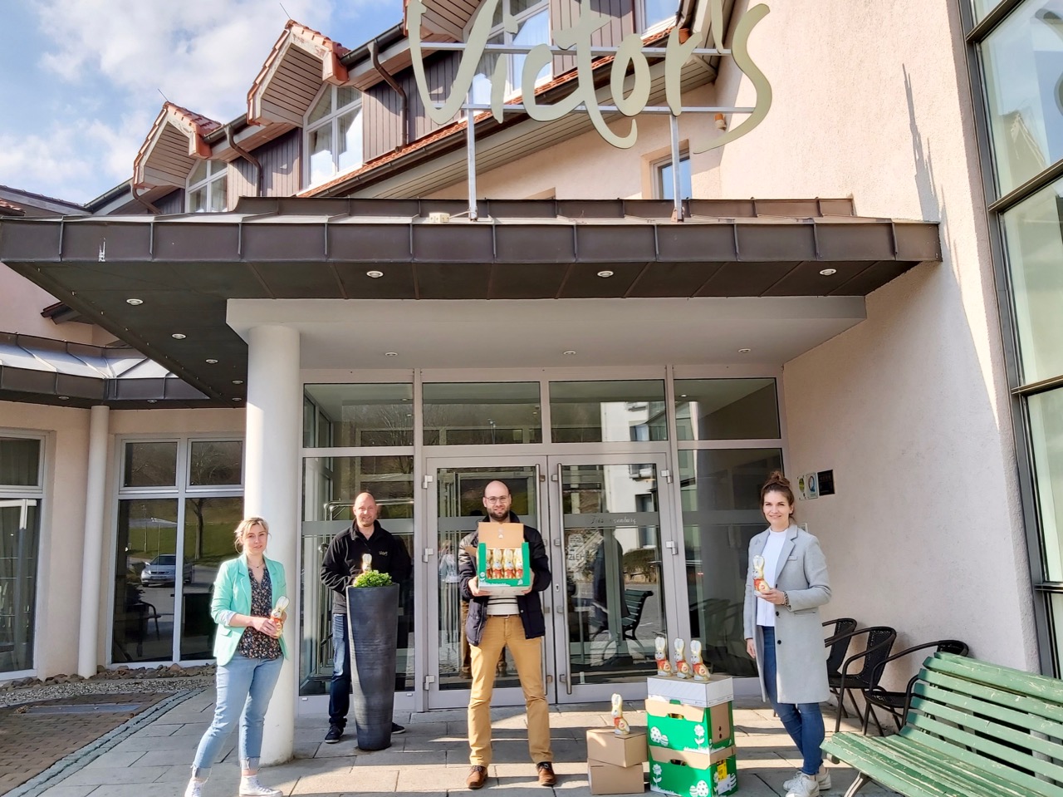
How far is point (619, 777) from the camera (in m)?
4.664
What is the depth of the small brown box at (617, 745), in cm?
471.1
